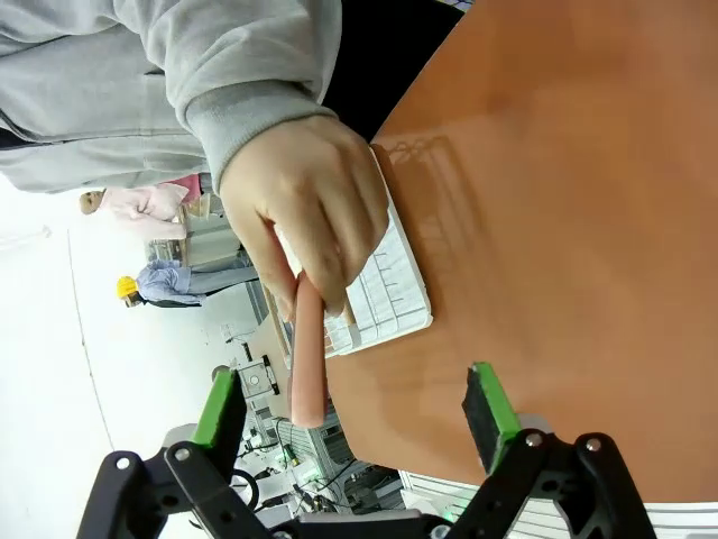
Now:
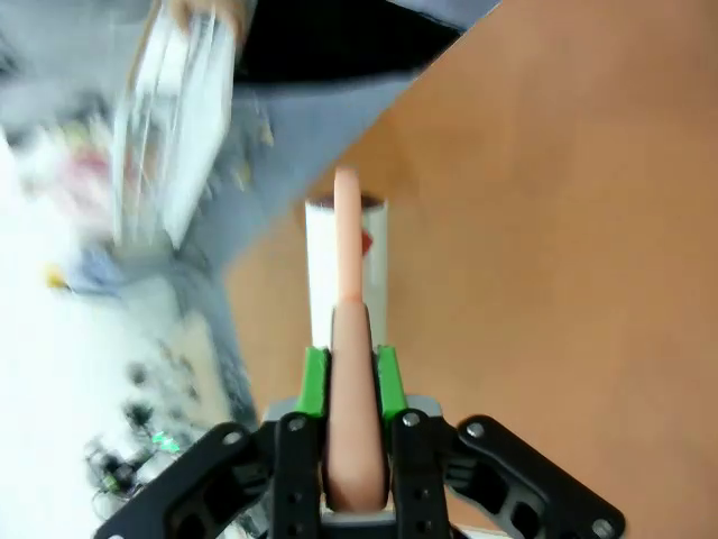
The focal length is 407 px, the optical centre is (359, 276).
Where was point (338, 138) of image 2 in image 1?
hidden
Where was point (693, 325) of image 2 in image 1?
[694, 277]
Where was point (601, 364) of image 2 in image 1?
[614, 321]
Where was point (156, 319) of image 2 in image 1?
[234, 322]
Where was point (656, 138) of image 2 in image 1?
[637, 99]
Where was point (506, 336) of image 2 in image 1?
[529, 301]
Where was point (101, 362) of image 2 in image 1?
[182, 367]
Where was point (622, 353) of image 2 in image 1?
[631, 309]
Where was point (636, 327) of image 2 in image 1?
[641, 283]
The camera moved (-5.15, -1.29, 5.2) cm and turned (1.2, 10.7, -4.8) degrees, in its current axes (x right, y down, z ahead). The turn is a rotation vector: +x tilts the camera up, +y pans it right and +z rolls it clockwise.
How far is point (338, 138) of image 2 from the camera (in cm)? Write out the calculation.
Match in image 1: hidden, so can't triangulate
Depth: about 210.2 cm
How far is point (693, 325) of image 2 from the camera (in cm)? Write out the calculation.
Match in image 1: (694, 277)
Lens distortion: too large to triangulate
Depth: about 25.8 cm
